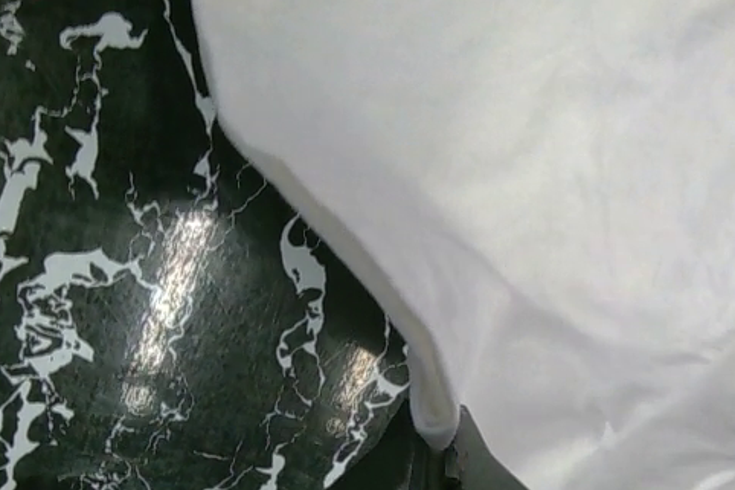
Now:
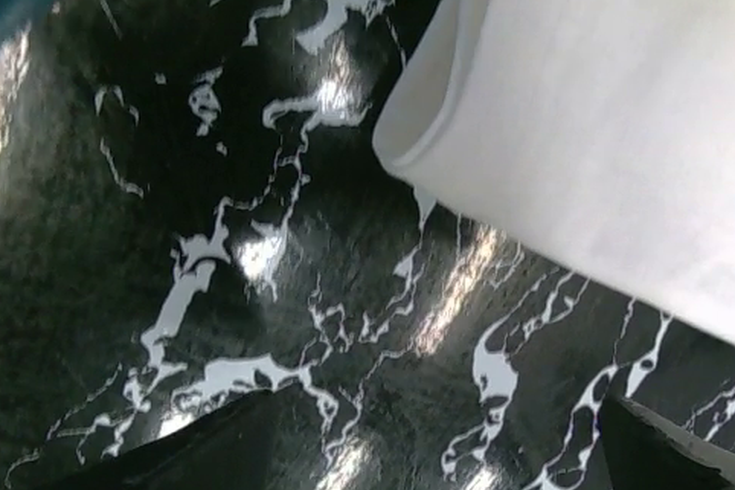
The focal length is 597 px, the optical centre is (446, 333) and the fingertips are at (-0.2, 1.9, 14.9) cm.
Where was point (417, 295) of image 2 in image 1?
[218, 192]
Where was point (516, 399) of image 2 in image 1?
[328, 291]
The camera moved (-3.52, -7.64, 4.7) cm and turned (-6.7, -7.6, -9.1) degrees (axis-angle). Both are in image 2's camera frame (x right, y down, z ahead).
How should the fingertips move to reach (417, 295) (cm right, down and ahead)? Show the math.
Same point in image 1: (218, 192)
Lens distortion: small
With the camera's turn undone = (218, 192) rotated by (6.7, 7.6, 9.1) degrees = (328, 95)
Shift in y = 95 − 295 = -200 px
Pixels from centre = 95 − 333 = -238 px
Depth = (focal length × move down − pixels from centre × move ahead) / shift = (597 × (-7.64) − (-238) × 4.7) / (-200) = (-4561.08 − (-1118.6)) / (-200) = -3442.48 / (-200) = 17.2 cm
Right of the camera = (x − centre x) × depth / focal length = (417 − 446) × 17.2 / 597 = -0.8 cm
Down from the camera = (y − centre y) × depth / focal length = (295 − 333) × 17.2 / 597 = -1.1 cm
From the fingertips = (right, down, depth) − fingertips = (-0.8, -1.1, 17.2) − (-0.2, 1.9, 14.9) = (-0.6, -3.0, 2.3) cm
Would closing now pinch that exact spot? no
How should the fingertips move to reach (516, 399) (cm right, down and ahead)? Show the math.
Same point in image 1: (328, 291)
Lens distortion: small
With the camera's turn undone = (328, 291) rotated by (6.7, 7.6, 9.1) degrees = (421, 209)
Shift in y = 209 − 399 = -190 px
Pixels from centre = 209 − 333 = -124 px
Depth = (focal length × move down − pixels from centre × move ahead) / shift = (597 × (-7.64) − (-124) × 4.7) / (-190) = (-4561.08 − (-582.8)) / (-190) = -3978.28 / (-190) = 20.9 cm
Right of the camera = (x − centre x) × depth / focal length = (516 − 446) × 20.9 / 597 = 2.5 cm
Down from the camera = (y − centre y) × depth / focal length = (399 − 333) × 20.9 / 597 = 2.3 cm
From the fingertips = (right, down, depth) − fingertips = (2.5, 2.3, 20.9) − (-0.2, 1.9, 14.9) = (2.7, 0.4, 6.0) cm
Would closing now pinch that exact spot? no
